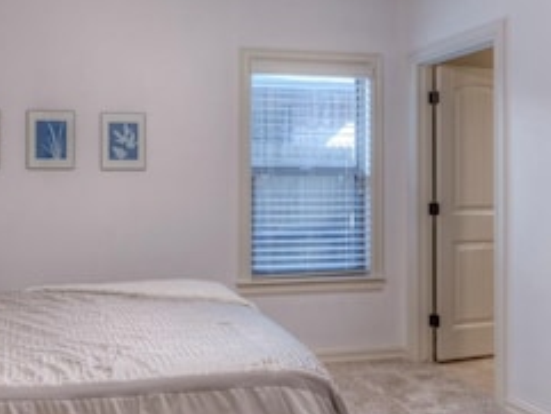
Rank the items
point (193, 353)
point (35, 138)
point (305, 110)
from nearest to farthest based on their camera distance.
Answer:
point (193, 353) < point (35, 138) < point (305, 110)

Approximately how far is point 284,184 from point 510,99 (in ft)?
4.69

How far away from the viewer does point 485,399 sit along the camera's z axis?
3630 mm

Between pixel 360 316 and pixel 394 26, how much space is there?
6.65 feet

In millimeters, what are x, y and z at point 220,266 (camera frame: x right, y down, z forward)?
(-386, 378, 3891)

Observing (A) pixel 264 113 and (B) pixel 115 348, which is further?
(A) pixel 264 113

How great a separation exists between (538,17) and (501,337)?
1.71 m

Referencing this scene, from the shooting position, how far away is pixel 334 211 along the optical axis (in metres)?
4.18

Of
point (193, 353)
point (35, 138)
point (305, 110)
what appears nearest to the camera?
point (193, 353)

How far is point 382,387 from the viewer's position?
3.71 meters

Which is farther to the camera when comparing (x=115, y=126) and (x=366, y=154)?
(x=366, y=154)

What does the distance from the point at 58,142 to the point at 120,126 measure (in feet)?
1.28

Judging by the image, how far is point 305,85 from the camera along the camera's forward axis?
161 inches

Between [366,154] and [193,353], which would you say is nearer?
[193,353]

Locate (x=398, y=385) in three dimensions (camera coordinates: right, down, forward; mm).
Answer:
(696, 1050, 3765)

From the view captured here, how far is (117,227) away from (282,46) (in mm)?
1612

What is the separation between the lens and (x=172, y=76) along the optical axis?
371 centimetres

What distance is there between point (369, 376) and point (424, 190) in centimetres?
127

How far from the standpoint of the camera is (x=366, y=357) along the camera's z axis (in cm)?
426

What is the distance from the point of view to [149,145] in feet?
12.1

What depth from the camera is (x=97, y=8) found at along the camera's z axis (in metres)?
3.51

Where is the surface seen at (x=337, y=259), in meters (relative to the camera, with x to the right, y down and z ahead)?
(0.38, 0.35, 4.21)

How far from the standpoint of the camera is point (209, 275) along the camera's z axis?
3.86m
